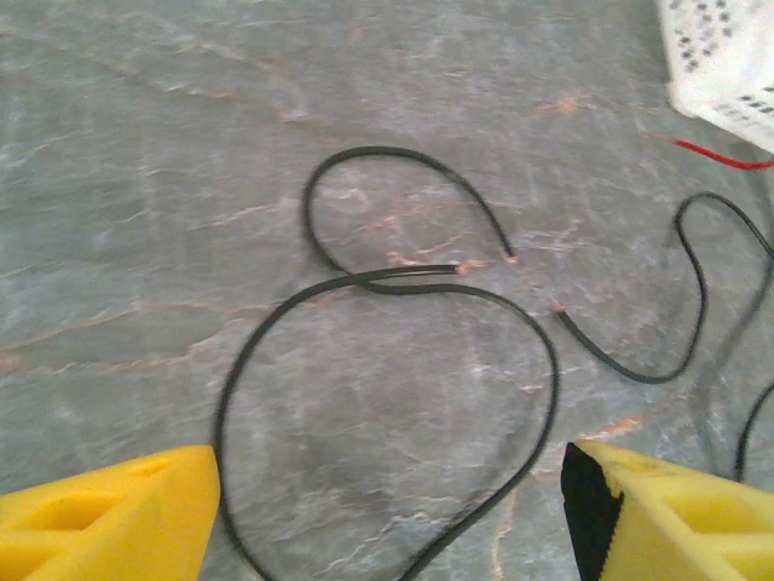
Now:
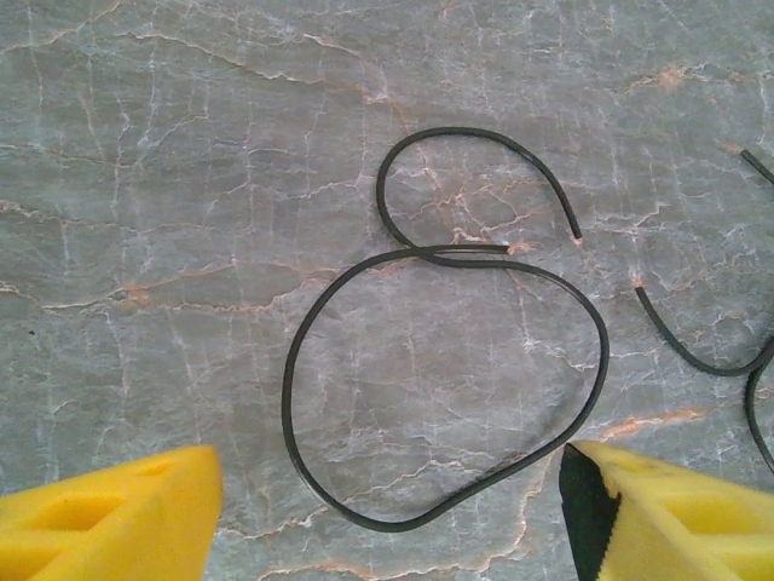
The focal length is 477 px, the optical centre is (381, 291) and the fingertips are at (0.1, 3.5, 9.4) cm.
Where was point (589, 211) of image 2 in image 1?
[516, 229]
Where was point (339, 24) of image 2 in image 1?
[244, 36]
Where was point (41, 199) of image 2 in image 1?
out of view
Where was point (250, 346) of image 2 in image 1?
[166, 409]
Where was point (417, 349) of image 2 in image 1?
[365, 389]
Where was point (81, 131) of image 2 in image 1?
out of view
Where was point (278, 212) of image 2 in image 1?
[189, 243]
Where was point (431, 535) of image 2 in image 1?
out of view
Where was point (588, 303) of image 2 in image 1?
[531, 319]
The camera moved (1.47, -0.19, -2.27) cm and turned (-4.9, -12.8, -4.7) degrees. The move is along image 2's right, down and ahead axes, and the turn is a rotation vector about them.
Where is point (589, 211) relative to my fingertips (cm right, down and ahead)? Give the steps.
Same point in image 1: (516, 229)
Lens distortion: small
Corrected for the turn = (516, 229) rotated by (4.9, 12.8, 4.7) degrees = (651, 196)
Shift in x = 651 - 589 = 62 px
Pixels from centre = 651 - 381 = 270 px
Depth = (focal length * move right - pixels from centre * move ahead) / shift = (477 * 1.47 - 270 * (-2.27)) / 62 = (701.19 - (-612.9)) / 62 = 1314.09 / 62 = 21.2 cm
Right of the camera = (x - centre x) * depth / focal length = (589 - 381) * 21.2 / 477 = 9.2 cm
Down from the camera = (y - centre y) * depth / focal length = (211 - 291) * 21.2 / 477 = -3.6 cm
From the fingertips = (right, down, depth) - fingertips = (9.2, -3.6, 21.2) - (0.1, 3.5, 9.4) = (9.1, -7.1, 11.8) cm
Would closing now pinch that exact spot? no
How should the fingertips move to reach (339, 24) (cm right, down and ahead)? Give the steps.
Same point in image 1: (244, 36)
Lens distortion: small
Corrected for the turn = (244, 36) rotated by (4.9, 12.8, 4.7) degrees = (373, -16)
Shift in y = -16 - 24 = -40 px
Pixels from centre = -16 - 291 = -307 px
Depth = (focal length * move down - pixels from centre * move ahead) / shift = (477 * (-0.19) - (-307) * (-2.27)) / (-40) = (-90.63 - 696.89) / (-40) = -787.52 / (-40) = 19.7 cm
Right of the camera = (x - centre x) * depth / focal length = (339 - 381) * 19.7 / 477 = -1.7 cm
Down from the camera = (y - centre y) * depth / focal length = (24 - 291) * 19.7 / 477 = -11.0 cm
From the fingertips = (right, down, depth) - fingertips = (-1.7, -11.0, 19.7) - (0.1, 3.5, 9.4) = (-1.8, -14.5, 10.3) cm
Would closing now pinch that exact spot? no
